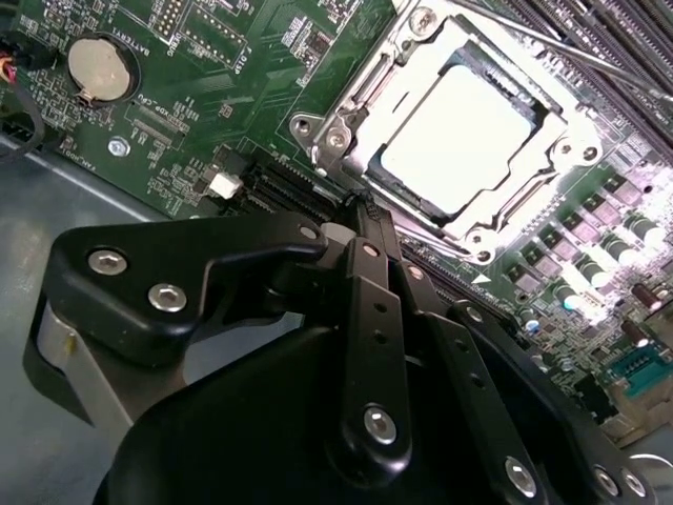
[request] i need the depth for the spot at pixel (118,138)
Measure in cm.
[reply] About 15.7 centimetres.
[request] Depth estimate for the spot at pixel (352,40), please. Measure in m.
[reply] About 0.141 metres.
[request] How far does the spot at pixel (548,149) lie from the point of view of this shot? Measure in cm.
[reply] About 15.5 centimetres.
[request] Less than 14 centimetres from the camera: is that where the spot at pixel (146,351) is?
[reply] Yes.
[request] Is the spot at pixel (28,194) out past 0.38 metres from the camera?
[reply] No.
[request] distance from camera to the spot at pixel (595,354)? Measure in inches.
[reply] About 8.4 inches.
